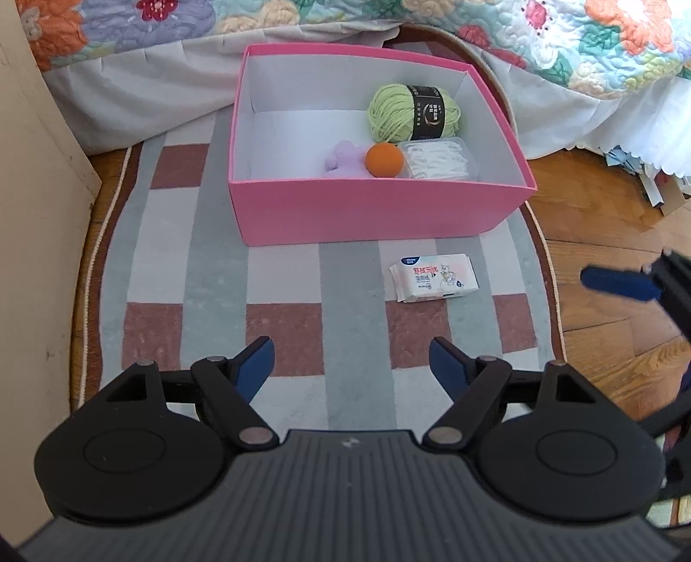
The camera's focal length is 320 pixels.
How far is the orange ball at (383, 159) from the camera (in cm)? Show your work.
Real span ≈ 4.2 cm
Edge pixels: (364, 159), (404, 159)
Apparent span = 404 − 364 = 40 px
Distance = focal length × real span / apparent span = 320 × 4.2 / 40 = 33.6 cm
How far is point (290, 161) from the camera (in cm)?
36.1
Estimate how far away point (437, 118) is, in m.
0.35
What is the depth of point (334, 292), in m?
0.32
